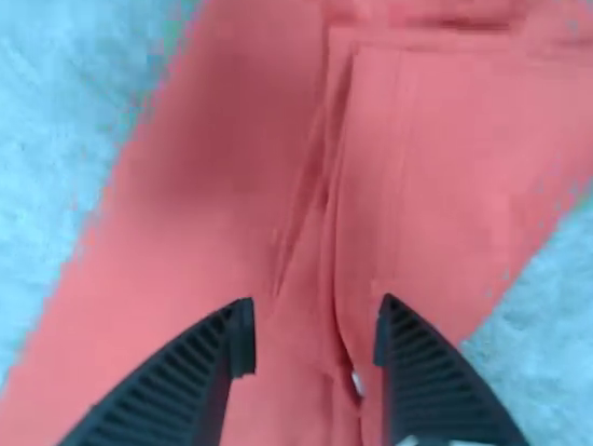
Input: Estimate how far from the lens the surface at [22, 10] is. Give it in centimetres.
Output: 18.4
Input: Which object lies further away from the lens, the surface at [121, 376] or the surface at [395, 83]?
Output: surface at [121, 376]
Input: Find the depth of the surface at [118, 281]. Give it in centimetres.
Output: 18.9
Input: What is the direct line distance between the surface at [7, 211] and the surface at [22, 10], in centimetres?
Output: 7.7
